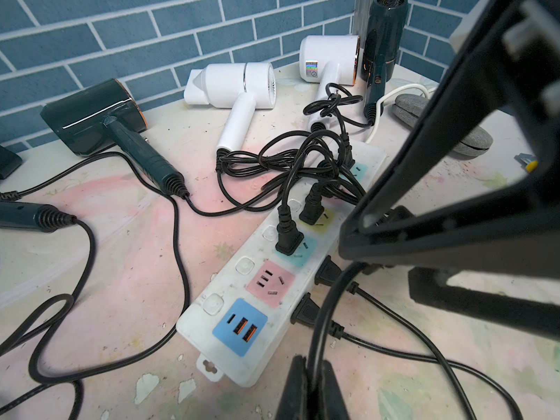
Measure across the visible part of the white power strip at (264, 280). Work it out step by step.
Real size ~ 7.6 cm
Opposite edges: (229, 260), (298, 301)
Size in the image = sqrt((298 - 229)**2 + (301 - 260)**2) = 80 px
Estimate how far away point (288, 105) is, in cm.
42.9
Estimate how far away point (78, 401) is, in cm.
18.8
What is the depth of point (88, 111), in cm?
33.2
